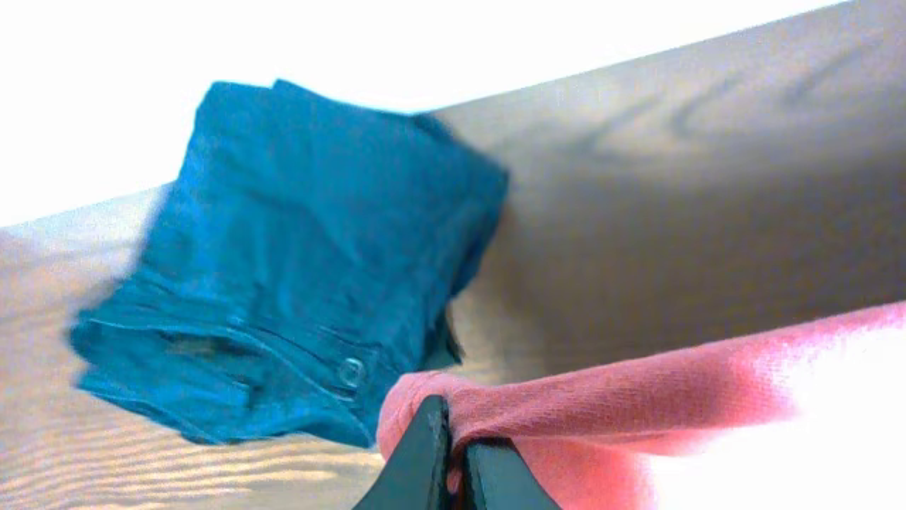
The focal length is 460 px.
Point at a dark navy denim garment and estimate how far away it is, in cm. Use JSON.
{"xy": [269, 320], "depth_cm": 31.1}
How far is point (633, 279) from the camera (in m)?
0.386
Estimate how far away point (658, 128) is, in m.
0.435
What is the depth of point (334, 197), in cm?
36.0
